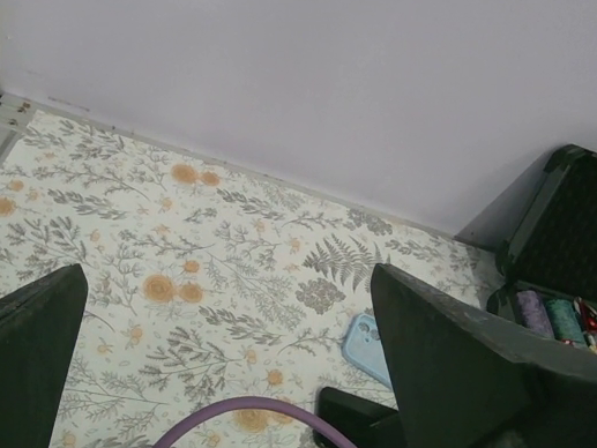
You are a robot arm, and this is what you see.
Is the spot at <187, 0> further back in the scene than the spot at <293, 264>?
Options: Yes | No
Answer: No
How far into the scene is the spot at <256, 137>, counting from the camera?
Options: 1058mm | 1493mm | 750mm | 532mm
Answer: 750mm
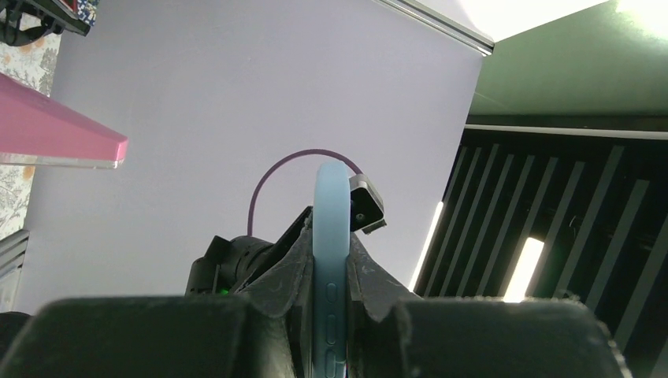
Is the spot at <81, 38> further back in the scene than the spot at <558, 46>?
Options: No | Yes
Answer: No
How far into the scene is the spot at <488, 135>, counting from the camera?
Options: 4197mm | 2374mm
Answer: 2374mm
